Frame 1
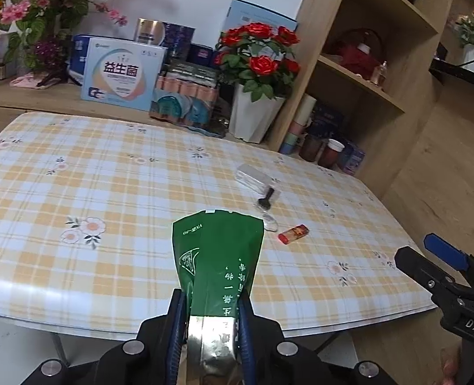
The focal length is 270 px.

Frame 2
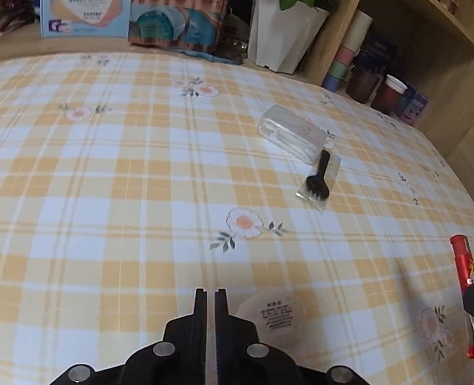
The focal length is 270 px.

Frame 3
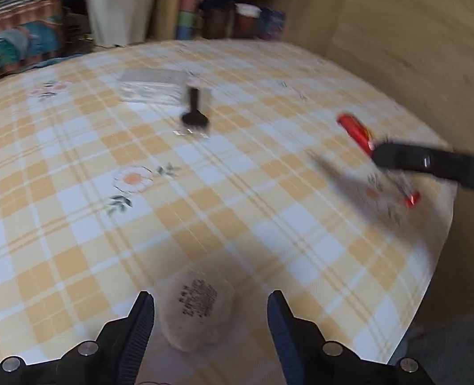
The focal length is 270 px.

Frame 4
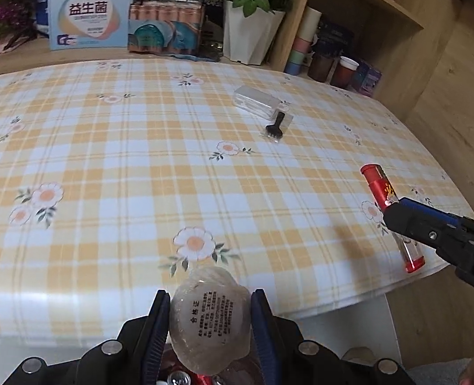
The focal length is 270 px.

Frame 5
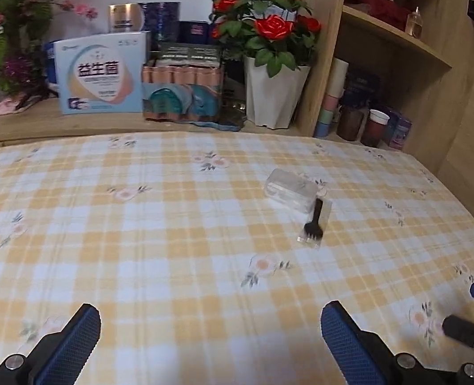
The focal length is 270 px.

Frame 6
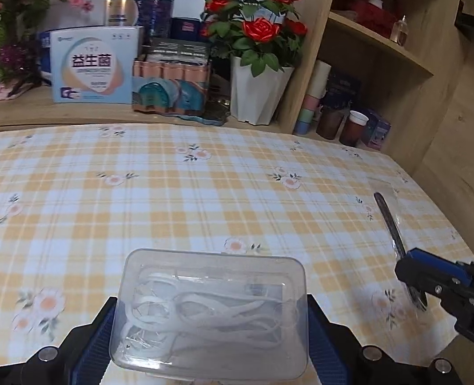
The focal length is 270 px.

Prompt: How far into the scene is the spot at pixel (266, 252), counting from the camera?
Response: Close to 0.357 m.

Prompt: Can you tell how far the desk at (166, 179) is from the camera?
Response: It's roughly 0.434 m from the lens.

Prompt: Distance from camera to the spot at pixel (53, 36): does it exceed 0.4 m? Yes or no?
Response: Yes.

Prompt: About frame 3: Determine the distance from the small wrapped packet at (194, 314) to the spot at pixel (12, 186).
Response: They're about 0.181 m apart.

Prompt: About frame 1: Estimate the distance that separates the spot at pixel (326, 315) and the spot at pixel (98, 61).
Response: 0.975 m

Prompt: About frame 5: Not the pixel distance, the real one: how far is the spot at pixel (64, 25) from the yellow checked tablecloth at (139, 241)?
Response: My estimate is 0.988 m.

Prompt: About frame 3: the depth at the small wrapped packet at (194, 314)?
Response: The camera is 0.125 m from the small wrapped packet at (194, 314).

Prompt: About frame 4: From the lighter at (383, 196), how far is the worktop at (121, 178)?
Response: My estimate is 0.260 m.

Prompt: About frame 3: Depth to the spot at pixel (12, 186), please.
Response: Maybe 0.168 m.

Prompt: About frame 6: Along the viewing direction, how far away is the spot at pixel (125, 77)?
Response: Around 0.685 m.

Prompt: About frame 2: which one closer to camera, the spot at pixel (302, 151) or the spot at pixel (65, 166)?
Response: The spot at pixel (65, 166) is closest.

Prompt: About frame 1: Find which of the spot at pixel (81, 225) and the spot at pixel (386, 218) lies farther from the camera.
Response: Looks like the spot at pixel (386, 218).

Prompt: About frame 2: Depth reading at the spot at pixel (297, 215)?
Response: Looks like 0.247 m.

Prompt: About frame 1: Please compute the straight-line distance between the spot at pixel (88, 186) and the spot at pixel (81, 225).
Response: My estimate is 0.103 m.

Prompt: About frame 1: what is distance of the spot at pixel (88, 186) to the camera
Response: I'd estimate 0.421 m.

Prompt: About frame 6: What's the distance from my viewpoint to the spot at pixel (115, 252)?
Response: Approximately 0.297 m.

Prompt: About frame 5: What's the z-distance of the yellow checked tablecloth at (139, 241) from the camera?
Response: The camera is 0.309 m from the yellow checked tablecloth at (139, 241).

